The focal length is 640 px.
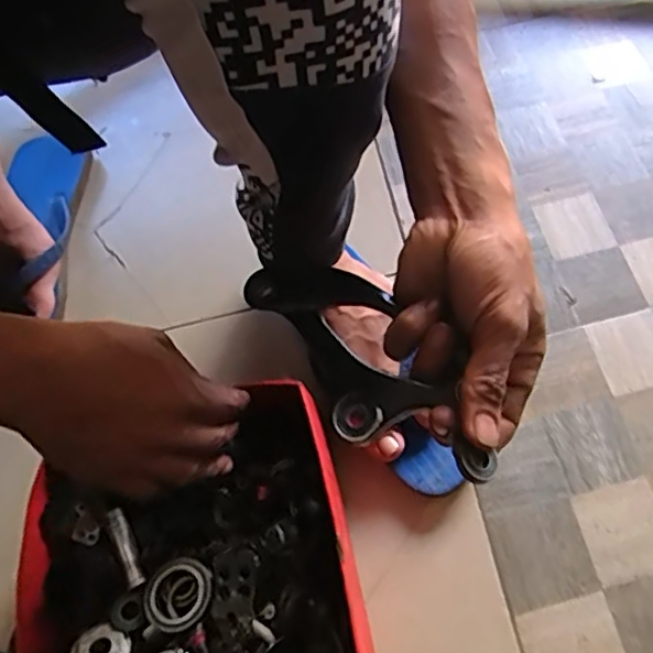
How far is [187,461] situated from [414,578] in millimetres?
201

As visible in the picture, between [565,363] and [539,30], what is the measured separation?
1.426 ft

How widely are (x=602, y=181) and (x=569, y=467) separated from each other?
29.2 centimetres

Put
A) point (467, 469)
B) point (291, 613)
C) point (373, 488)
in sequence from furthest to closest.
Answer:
point (373, 488), point (291, 613), point (467, 469)

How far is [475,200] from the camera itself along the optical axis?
336 mm

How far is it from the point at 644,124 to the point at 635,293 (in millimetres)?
208

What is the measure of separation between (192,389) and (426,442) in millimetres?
198

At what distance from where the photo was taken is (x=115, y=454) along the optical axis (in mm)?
416

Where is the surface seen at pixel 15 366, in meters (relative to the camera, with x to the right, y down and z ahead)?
(-0.165, 0.018, 0.377)

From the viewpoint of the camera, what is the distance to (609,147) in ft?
2.073

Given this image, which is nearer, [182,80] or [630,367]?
[182,80]

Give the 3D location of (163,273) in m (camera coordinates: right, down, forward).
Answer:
(-0.163, -0.058, 0.677)

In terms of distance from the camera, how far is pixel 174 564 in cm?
48.8

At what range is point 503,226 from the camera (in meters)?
0.328

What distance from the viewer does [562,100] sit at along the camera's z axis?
0.669 metres

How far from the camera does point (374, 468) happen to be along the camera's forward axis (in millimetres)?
533

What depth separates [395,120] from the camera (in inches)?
14.78

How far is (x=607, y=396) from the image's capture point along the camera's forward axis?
53.3cm

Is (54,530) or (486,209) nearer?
(486,209)

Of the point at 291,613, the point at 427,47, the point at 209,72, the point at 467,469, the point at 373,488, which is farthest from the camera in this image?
the point at 373,488

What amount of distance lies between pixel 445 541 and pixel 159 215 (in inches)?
17.24

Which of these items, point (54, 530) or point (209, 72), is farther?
point (54, 530)

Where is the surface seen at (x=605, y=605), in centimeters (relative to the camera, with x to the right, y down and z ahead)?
(20.5, 20.1, 47.8)
